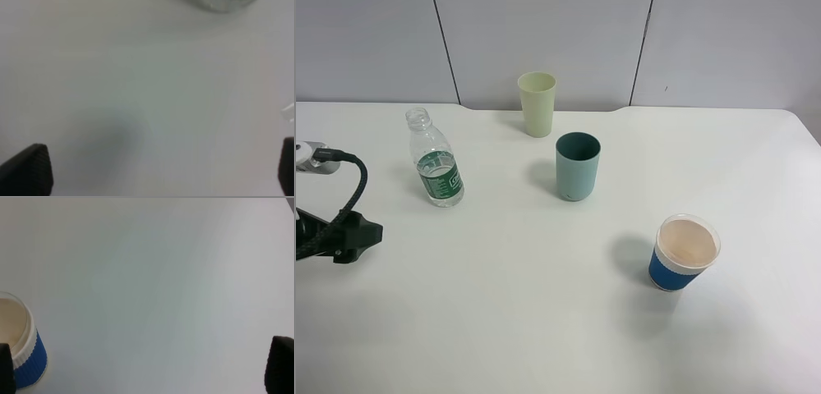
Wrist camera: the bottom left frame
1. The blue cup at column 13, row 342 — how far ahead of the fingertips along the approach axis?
around 145 millimetres
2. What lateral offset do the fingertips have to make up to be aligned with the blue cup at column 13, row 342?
109 millimetres left
